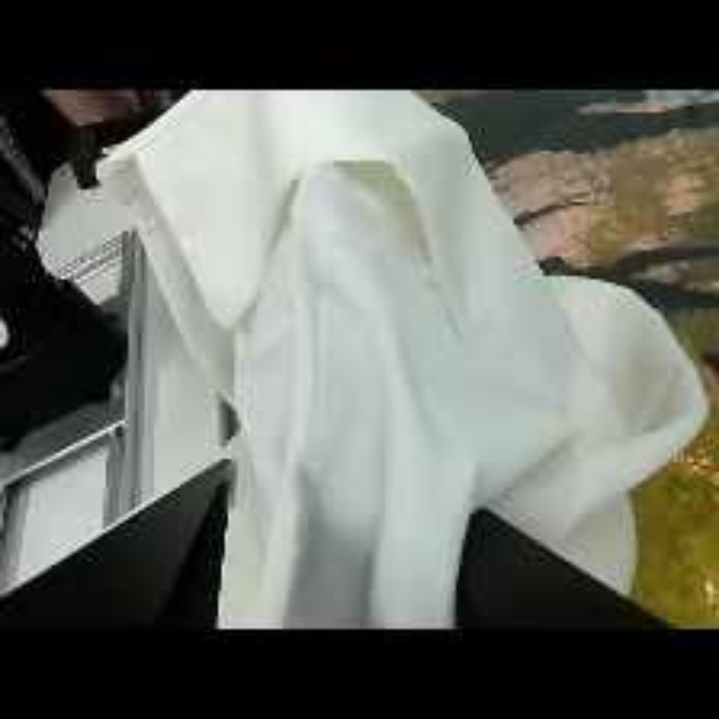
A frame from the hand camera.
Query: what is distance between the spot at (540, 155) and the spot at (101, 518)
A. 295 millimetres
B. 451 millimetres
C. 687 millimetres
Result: B
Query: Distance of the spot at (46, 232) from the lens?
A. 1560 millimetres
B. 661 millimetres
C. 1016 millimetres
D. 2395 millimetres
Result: C
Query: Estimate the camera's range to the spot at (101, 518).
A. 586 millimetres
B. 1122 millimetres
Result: A
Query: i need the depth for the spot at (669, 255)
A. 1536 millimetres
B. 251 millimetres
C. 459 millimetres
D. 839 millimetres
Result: C
